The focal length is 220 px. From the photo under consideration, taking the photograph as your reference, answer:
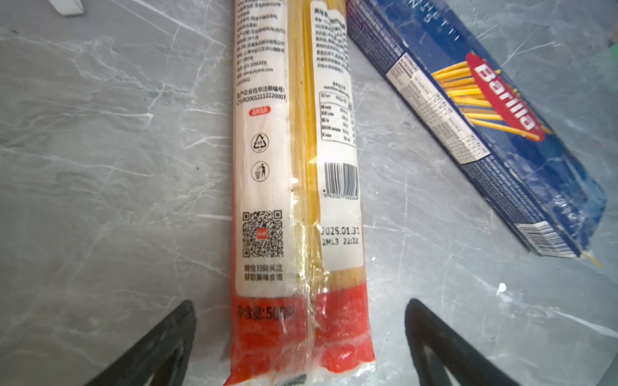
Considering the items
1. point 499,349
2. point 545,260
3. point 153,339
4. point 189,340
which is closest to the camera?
point 153,339

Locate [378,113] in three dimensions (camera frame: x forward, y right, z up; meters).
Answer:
(0.182, 0.065, 0.060)

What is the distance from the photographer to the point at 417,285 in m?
0.166

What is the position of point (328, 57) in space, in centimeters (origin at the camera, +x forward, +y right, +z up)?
(14.3, 1.8, 8.1)

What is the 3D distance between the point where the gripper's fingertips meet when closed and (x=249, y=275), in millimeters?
35

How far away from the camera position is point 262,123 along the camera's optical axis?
0.409 feet

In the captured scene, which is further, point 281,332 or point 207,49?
point 207,49

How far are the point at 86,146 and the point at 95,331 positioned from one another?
9.6 cm

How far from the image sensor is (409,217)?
173 millimetres

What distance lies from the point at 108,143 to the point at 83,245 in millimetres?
55

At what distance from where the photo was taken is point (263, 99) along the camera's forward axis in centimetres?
12.7

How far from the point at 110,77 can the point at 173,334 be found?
0.147 m

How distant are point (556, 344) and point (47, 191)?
396 millimetres

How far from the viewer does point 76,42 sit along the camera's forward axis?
0.434 feet

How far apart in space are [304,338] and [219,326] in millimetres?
54

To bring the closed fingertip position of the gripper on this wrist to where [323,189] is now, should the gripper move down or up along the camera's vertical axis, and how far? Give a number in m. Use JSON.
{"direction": "up", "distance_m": 0.051}

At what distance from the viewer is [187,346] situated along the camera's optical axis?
0.288 ft

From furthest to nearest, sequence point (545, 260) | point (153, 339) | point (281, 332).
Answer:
point (545, 260), point (281, 332), point (153, 339)

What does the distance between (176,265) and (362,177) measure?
0.451ft

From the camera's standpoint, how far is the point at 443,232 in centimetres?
18.0

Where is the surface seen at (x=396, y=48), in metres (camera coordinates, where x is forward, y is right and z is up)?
(0.163, 0.071, 0.099)

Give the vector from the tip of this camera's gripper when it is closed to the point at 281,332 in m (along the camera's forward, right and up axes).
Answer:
(0.017, -0.009, -0.018)

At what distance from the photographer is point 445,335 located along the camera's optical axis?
74 mm

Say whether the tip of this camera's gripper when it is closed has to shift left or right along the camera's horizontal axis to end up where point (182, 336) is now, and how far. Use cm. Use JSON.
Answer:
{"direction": "left", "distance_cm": 4.4}

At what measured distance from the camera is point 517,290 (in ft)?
0.628

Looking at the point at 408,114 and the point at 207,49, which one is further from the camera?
the point at 408,114

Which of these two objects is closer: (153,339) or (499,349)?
(153,339)
